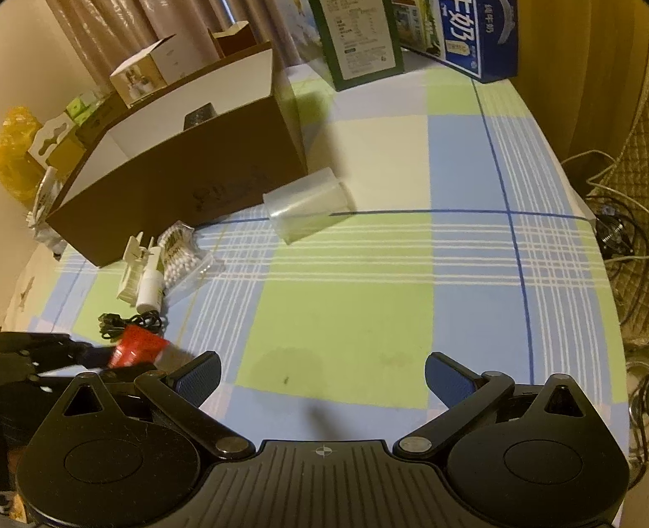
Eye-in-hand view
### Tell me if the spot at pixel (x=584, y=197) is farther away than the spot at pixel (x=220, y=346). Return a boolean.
true

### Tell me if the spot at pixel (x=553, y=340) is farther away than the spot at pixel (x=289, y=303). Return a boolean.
false

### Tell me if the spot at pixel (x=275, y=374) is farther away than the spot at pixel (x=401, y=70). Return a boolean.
false

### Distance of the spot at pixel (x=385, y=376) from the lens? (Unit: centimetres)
The estimated depth of the spot at pixel (x=385, y=376) from the camera is 20.7 cm.

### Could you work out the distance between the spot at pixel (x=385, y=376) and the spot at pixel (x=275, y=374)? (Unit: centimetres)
Straight-line distance, the spot at pixel (x=385, y=376) to the spot at pixel (x=275, y=374): 8.4 cm.

